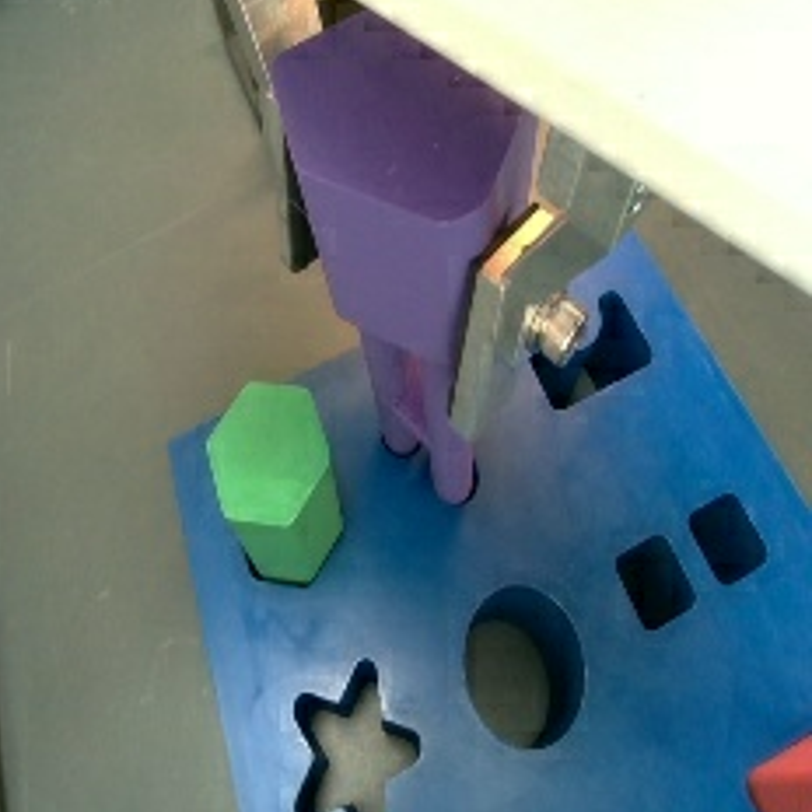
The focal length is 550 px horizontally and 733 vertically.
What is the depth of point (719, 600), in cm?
20.3
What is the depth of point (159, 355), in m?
0.314
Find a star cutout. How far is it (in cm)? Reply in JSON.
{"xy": [355, 747], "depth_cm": 23.8}
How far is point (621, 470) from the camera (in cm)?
22.2
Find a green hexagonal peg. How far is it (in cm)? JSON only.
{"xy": [271, 477], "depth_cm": 17.5}
